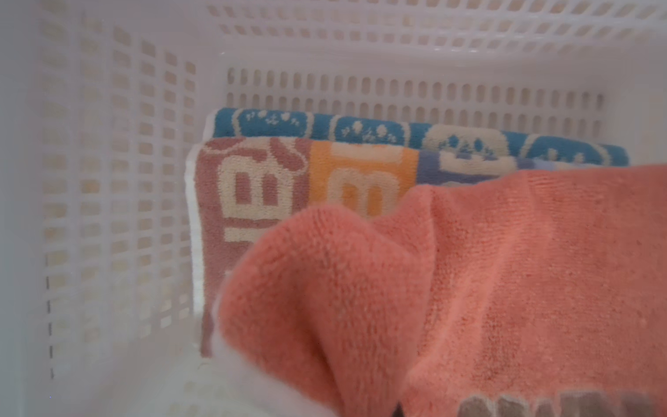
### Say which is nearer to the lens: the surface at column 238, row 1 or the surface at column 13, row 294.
the surface at column 13, row 294

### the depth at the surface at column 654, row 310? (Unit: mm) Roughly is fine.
roughly 93 mm

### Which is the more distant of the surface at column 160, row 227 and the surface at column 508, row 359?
the surface at column 160, row 227

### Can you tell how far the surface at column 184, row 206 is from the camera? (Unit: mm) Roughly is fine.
roughly 203 mm

